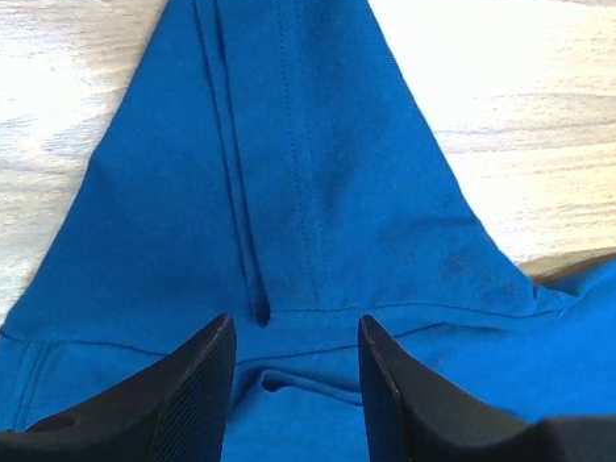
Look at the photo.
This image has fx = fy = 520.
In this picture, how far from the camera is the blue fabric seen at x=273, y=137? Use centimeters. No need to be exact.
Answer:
I'd estimate 18 centimeters.
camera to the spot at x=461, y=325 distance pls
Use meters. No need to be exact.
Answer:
I'd say 0.22 meters.
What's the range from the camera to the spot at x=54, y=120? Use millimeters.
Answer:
It's 160 millimeters away.
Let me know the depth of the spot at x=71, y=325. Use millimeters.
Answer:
About 172 millimeters from the camera.
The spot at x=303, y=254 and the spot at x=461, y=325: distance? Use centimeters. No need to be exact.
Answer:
roughly 8 centimeters
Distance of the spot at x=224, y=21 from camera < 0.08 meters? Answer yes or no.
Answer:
no
